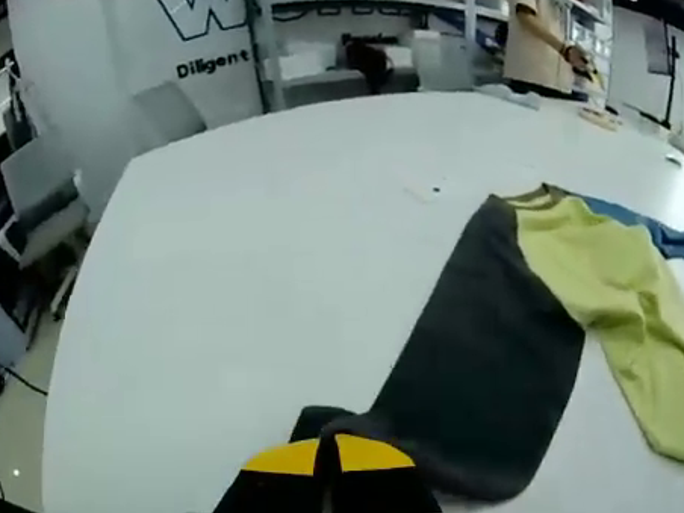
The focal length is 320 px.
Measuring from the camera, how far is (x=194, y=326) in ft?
0.817

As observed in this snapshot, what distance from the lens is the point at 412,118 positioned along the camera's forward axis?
0.666 meters

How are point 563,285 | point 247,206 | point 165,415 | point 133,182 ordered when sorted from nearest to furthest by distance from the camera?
1. point 165,415
2. point 563,285
3. point 247,206
4. point 133,182

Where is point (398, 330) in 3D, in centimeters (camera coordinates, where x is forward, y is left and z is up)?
(23.4, -4.3, -5.5)

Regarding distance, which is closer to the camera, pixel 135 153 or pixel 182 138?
pixel 182 138

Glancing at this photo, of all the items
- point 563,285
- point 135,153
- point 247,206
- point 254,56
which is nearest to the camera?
point 563,285

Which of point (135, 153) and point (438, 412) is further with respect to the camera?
point (135, 153)

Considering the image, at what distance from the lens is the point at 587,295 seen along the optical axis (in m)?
0.215

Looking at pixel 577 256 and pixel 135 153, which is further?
pixel 135 153

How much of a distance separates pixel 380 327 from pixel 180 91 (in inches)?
77.37

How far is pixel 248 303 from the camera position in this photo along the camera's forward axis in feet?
0.872

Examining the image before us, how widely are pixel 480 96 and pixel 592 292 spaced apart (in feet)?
3.198

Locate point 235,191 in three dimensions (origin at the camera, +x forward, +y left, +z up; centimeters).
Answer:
(43.9, 15.1, 9.6)

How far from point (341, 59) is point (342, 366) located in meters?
2.442

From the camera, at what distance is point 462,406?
0.178 metres

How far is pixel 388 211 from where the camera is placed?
1.191ft

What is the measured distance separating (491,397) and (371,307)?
4.57 inches

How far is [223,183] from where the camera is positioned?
0.465 metres

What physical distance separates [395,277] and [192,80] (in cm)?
236.7

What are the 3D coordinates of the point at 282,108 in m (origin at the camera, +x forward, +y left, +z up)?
(1.752, 0.341, 0.891)

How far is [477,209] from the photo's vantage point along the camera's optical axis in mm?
360

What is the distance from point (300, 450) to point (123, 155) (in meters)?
2.271

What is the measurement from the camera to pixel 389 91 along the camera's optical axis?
1.896m
